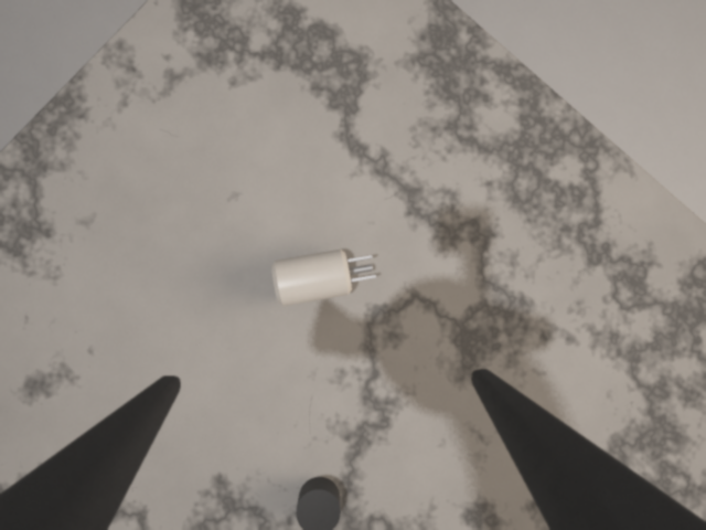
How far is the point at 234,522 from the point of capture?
0.325 meters

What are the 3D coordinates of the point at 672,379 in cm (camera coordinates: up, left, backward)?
(-7.9, -22.1, -34.3)

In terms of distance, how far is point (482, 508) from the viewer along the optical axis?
0.332m

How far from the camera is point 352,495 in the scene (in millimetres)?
329

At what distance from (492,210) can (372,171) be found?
0.088 metres

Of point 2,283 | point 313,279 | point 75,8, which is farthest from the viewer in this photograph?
point 75,8

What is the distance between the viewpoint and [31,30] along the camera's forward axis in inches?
44.05

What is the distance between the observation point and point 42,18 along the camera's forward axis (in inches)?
44.16

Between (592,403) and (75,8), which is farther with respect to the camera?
(75,8)

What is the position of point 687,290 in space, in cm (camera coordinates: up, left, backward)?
(-1.8, -23.4, -34.7)

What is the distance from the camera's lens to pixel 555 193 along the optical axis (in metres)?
0.347

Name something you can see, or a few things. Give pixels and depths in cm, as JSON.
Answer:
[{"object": "cap", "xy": [318, 505], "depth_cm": 30.6}, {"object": "plug", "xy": [316, 276], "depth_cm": 30.5}]

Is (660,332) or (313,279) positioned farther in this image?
(660,332)

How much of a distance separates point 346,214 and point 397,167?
48 mm

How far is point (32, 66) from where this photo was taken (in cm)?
111.4

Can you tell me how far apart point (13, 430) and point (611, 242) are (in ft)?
1.381

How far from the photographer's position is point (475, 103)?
0.349m

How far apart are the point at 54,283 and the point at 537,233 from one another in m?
0.329
